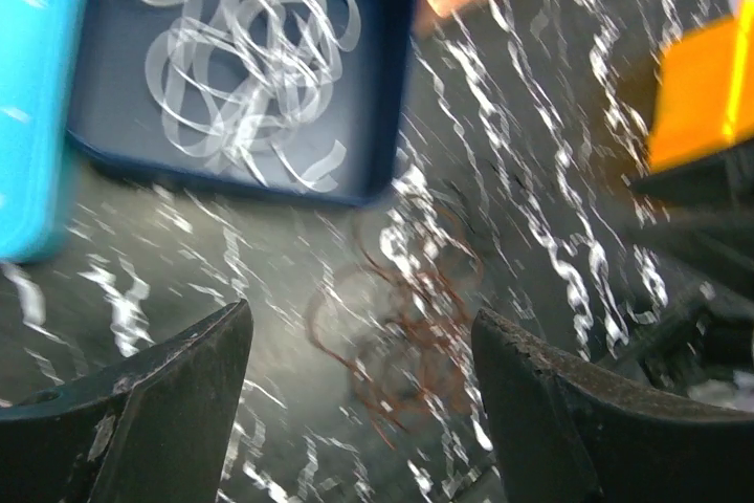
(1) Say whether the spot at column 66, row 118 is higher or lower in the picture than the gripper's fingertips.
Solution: higher
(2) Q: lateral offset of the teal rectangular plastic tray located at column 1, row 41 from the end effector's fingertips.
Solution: 201 millimeters to the left
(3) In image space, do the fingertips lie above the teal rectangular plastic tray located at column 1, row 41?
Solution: no
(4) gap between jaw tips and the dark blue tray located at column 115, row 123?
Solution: 216 millimeters
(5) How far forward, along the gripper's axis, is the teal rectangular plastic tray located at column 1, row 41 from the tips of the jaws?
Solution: 170 millimeters
